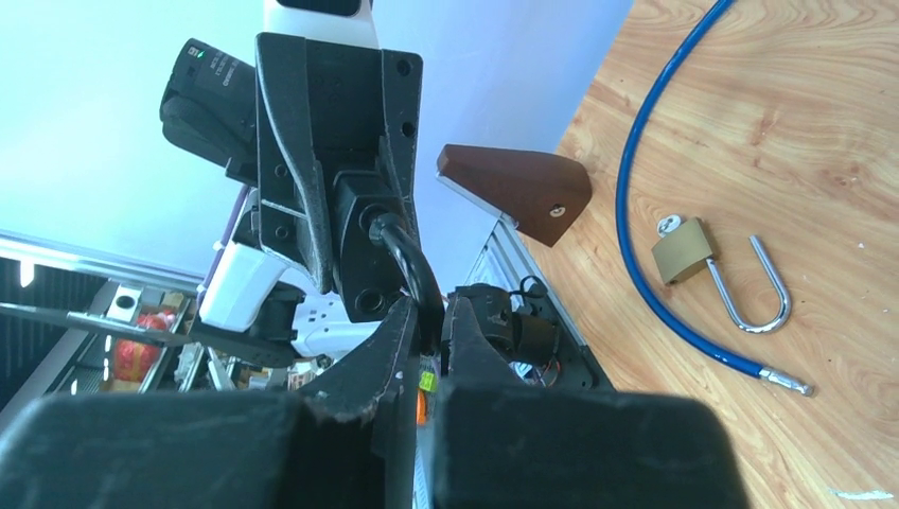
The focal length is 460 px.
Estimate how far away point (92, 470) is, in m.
0.031
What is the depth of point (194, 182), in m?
0.716
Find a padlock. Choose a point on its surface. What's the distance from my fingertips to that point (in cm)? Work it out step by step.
Where the fingertips would meet: pixel (426, 307), depth ≈ 14.9 cm
Padlock: pixel (685, 248), depth ≈ 42.9 cm
Forward = object depth - fingertip depth = 42.9 - 14.9 = 28.0 cm
Right of the fingertips ≈ 23.4 cm
Down from the fingertips ≈ -2.1 cm
Straight-line distance = sqrt(forward^2 + right^2 + down^2) = sqrt(28.0^2 + 23.4^2 + (-2.1)^2) = 36.6 cm
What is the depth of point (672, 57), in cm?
52.0
